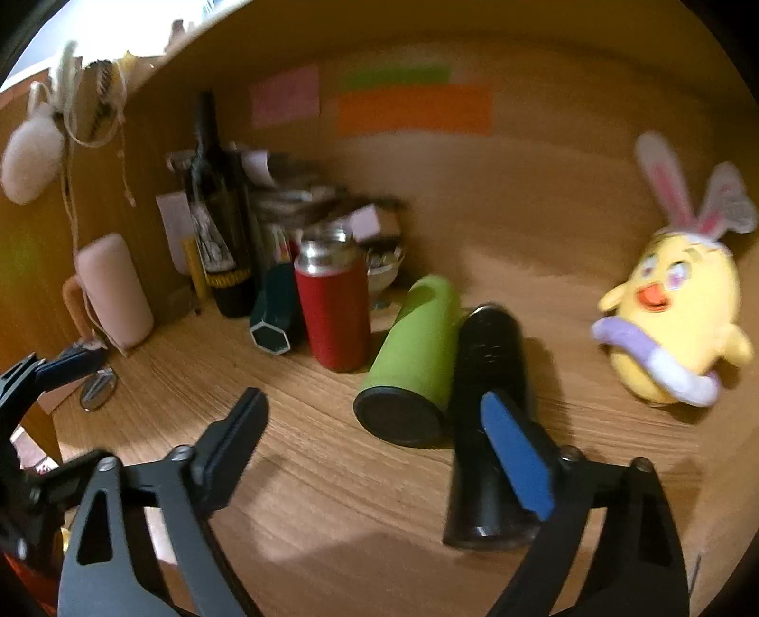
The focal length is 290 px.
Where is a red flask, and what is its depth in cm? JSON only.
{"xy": [330, 266], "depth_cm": 22.2}
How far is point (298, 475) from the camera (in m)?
0.189
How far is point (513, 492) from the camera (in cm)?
11.2
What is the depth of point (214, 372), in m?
0.281
